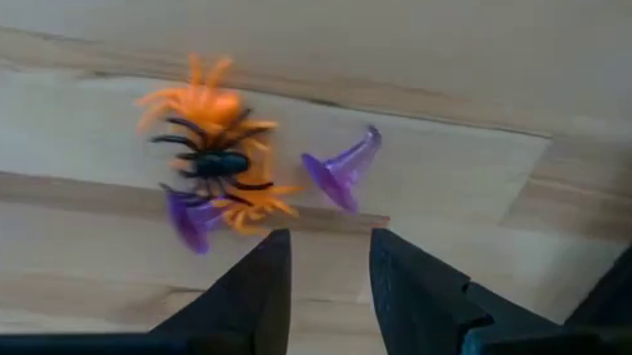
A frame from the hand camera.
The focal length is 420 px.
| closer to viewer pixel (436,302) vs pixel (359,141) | pixel (436,302) |
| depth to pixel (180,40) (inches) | 4.1 |
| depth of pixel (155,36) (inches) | 4.1 |
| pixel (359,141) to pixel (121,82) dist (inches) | 2.7 |
